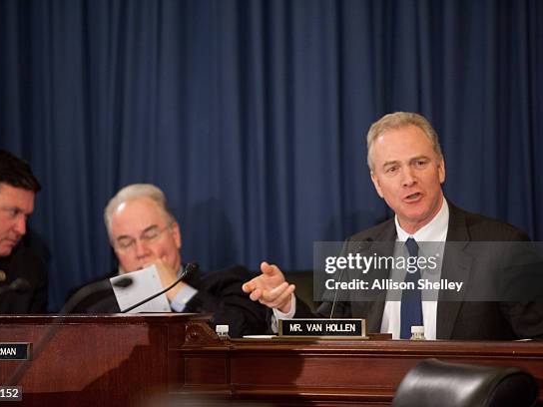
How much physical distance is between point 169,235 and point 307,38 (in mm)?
1175

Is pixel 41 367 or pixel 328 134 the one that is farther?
pixel 328 134

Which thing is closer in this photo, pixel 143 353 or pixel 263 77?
pixel 143 353

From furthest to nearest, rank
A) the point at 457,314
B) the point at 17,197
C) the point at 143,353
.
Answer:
the point at 17,197 → the point at 457,314 → the point at 143,353

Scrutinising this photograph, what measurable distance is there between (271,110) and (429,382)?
17.0 feet

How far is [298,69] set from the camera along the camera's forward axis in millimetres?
8774

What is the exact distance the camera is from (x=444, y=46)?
27.8 feet

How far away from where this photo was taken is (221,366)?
5040 millimetres

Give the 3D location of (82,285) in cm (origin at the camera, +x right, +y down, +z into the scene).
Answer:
(-82, 36, 815)

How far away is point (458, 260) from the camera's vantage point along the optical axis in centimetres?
642

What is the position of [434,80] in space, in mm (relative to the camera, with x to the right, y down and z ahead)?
(743, -561, 8552)

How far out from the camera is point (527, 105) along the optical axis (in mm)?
8282

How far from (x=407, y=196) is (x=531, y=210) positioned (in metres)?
1.62

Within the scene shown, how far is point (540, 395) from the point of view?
4652mm

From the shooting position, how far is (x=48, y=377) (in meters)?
5.06

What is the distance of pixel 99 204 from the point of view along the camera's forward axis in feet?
30.2

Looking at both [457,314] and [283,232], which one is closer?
[457,314]

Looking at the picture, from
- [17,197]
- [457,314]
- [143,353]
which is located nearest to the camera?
[143,353]

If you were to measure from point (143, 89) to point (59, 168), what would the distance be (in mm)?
579

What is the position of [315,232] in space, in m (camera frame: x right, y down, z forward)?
(0.21, 0.14, 8.69)

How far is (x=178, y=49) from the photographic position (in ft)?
29.8

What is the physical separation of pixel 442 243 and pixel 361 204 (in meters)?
2.04

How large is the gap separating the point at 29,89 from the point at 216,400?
471cm
